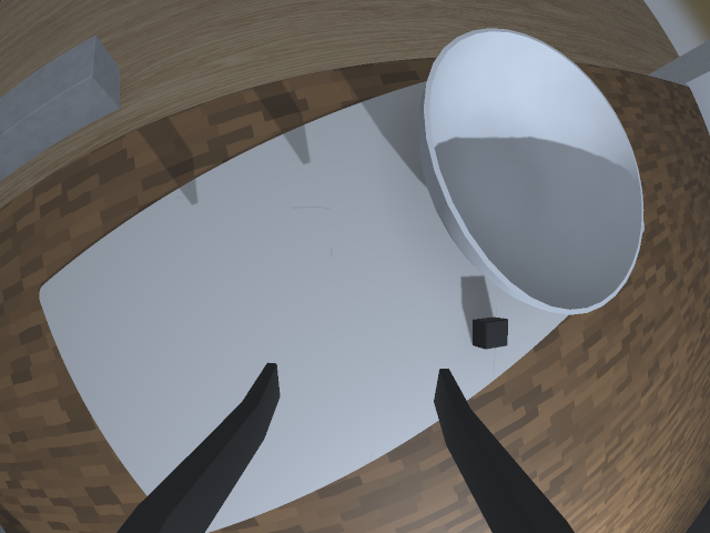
1. Does the spot at (x=483, y=351) fall at a range of less than 40 cm from the camera? (yes/no)
yes
2. Does the bowl @ (x=530, y=171) fall at a range of less than 10 cm from the camera? (yes/no)
no
3. Does the cube @ (x=489, y=332) fall at a range of less than 10 cm from the camera? (yes/no)
no
4. Does the spot at (x=20, y=140) fall at a range of less than 40 cm from the camera? (yes/no)
no
5. Does the spot at (x=6, y=162) fall at a range of less than 50 cm from the camera? (yes/no)
no
6. Does the spot at (x=128, y=458) fall at a range of less than 30 cm from the camera? (yes/no)
yes
7. How far is the spot at (x=612, y=495) from where the picture was taken? Tell me briefly.
About 24.2 cm from the camera.
